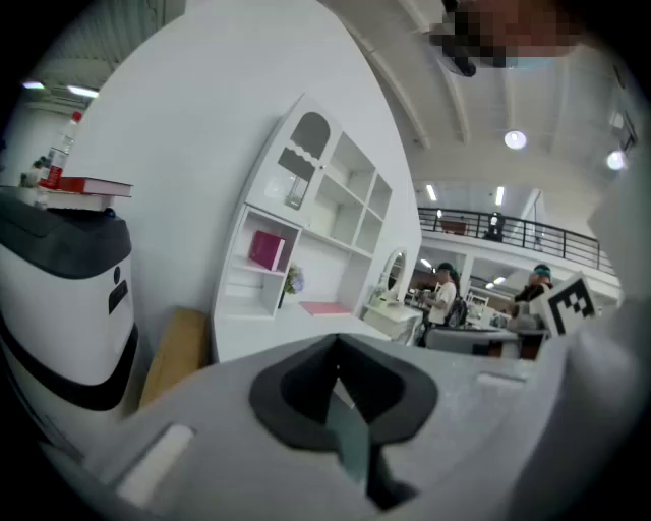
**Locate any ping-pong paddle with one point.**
Ping-pong paddle not found.

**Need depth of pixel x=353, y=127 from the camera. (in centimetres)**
103.0 cm.

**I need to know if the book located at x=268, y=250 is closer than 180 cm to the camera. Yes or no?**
Yes.

